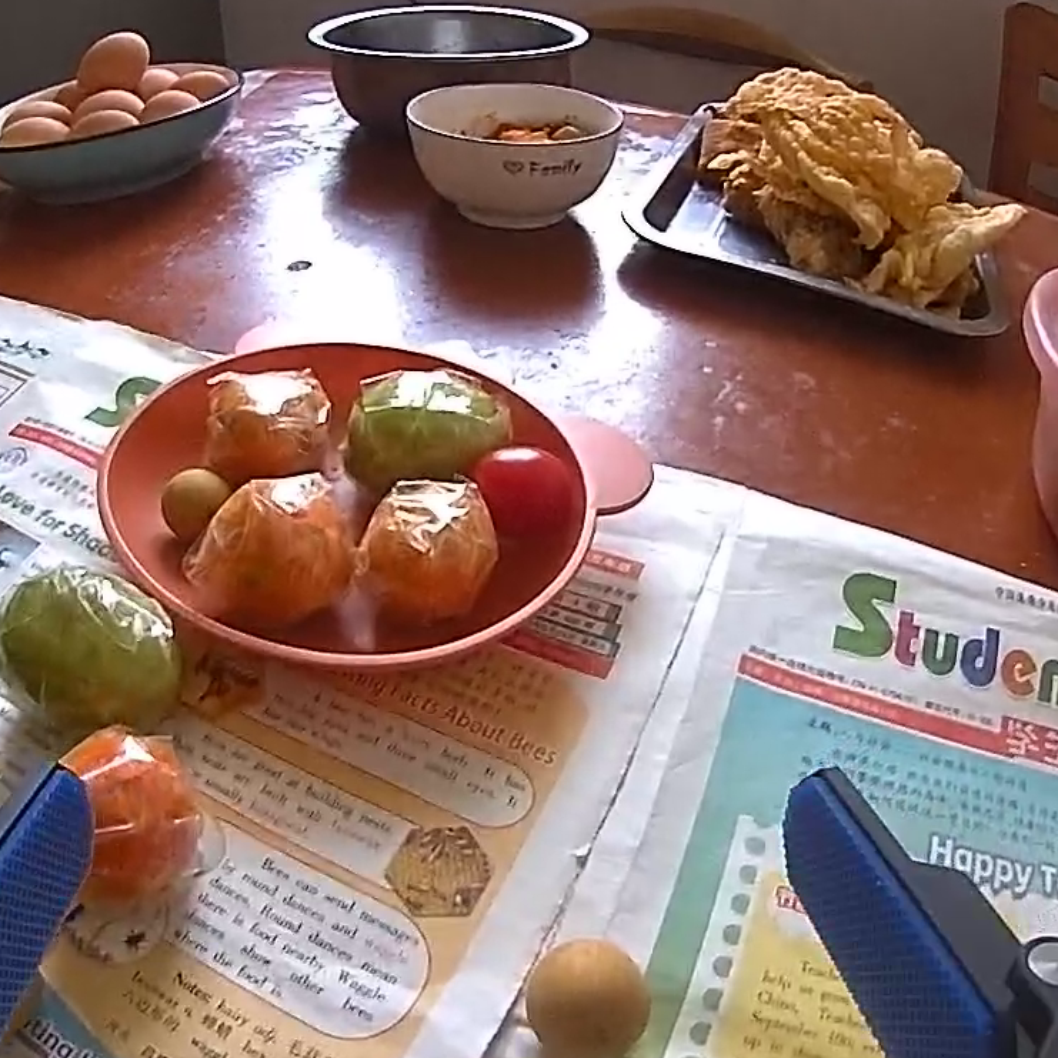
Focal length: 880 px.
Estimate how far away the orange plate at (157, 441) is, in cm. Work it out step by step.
Actual span ≈ 14.8 cm
Edge pixels: (99, 506), (596, 506)
Span in the image = 596 - 99 = 497 px
Depth = focal length * actual span / span in the image = 880 * 14.8 / 497 = 26.2 cm
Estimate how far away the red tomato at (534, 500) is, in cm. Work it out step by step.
Actual span ≈ 2.7 cm
Edge pixels: (508, 447), (550, 532)
Span in the image = sqrt((550 - 508)^2 + (532 - 447)^2) = 95 px
Depth = focal length * actual span / span in the image = 880 * 2.7 / 95 = 25.0 cm
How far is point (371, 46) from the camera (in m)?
0.574
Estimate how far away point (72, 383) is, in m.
0.335
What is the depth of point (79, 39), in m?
0.908
